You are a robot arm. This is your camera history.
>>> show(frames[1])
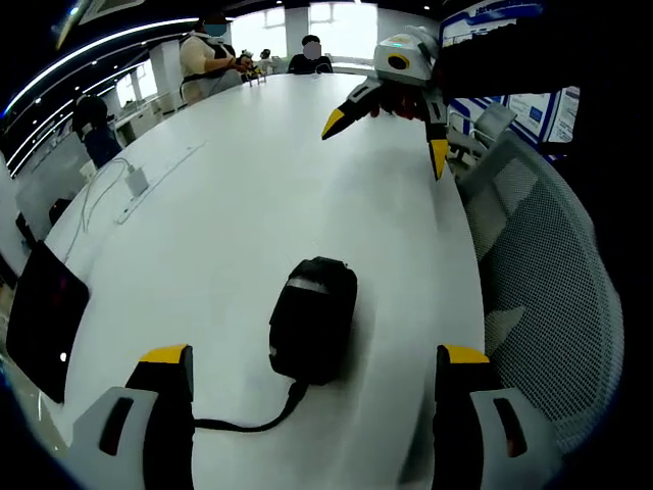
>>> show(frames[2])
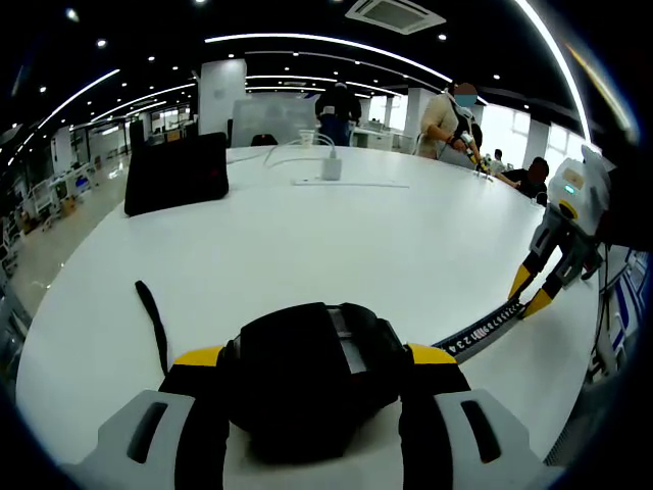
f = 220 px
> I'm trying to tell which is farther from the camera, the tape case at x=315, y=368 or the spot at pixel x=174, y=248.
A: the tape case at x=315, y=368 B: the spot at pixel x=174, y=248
B
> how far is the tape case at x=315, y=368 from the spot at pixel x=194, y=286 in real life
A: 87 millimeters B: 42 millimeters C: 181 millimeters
C
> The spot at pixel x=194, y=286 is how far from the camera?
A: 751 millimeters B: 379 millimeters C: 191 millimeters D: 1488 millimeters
C
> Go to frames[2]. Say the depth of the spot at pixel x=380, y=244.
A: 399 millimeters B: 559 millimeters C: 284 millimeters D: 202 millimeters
C
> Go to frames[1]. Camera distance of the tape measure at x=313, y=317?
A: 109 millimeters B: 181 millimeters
A
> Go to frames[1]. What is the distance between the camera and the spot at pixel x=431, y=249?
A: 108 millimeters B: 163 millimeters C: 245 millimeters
C
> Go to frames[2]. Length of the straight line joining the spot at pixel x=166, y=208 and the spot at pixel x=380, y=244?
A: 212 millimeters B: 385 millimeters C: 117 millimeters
B
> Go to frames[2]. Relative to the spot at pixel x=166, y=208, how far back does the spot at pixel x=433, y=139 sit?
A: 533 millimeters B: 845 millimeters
B
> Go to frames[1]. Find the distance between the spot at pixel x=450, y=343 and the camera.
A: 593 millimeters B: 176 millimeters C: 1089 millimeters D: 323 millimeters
B
